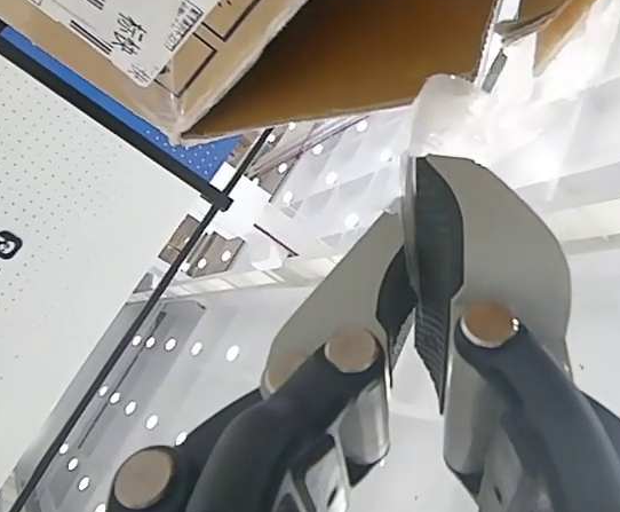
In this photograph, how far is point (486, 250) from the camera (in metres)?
0.094

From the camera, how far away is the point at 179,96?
18.0 cm

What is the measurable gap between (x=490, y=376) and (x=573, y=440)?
1.3 centimetres

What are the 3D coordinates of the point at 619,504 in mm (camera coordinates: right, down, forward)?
(34, 29, 60)

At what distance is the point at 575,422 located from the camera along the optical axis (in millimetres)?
68

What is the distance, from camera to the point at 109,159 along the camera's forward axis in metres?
2.331

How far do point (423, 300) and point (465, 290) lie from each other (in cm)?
1.9

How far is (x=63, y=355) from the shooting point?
221.3 centimetres

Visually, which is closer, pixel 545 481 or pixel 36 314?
pixel 545 481

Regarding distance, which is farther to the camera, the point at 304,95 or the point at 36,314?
the point at 36,314

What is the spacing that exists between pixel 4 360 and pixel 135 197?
26.81 inches

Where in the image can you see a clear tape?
[453, 104]

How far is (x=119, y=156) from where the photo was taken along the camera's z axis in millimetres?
2351

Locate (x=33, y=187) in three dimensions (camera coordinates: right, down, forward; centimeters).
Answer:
(-98.3, -24.2, 221.8)

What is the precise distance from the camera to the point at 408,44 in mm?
149

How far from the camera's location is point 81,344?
7.344 ft

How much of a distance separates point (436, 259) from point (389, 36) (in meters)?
0.083
